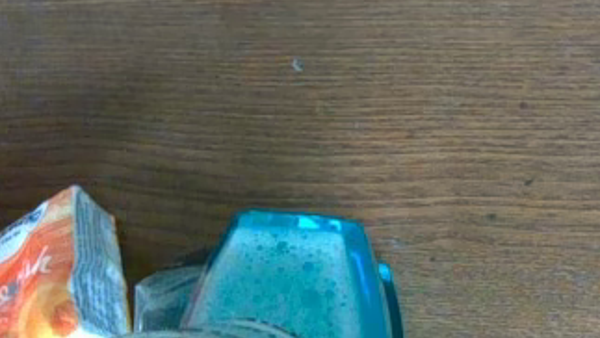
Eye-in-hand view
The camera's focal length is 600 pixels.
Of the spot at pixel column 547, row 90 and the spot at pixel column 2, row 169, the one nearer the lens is the spot at pixel column 547, row 90.
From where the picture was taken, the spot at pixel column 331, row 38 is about 25.7 cm away.
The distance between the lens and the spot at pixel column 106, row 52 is 27.7 cm.
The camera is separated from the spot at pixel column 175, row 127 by 26.1 cm.
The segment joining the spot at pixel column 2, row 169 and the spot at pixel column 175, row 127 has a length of 7.8 cm.
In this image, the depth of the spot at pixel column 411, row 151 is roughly 23.8 cm.
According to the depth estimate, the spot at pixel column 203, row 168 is 25.4 cm from the camera.
